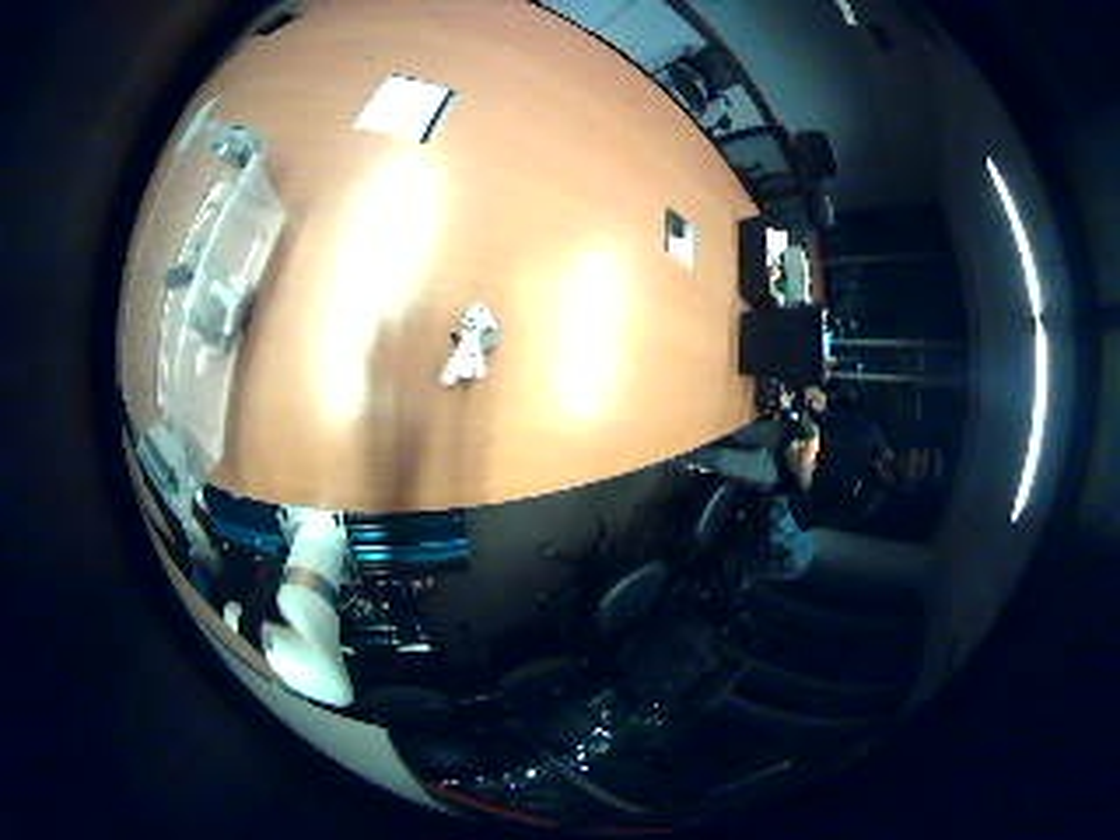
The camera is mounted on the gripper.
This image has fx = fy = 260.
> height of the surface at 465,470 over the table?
It's 0mm up.
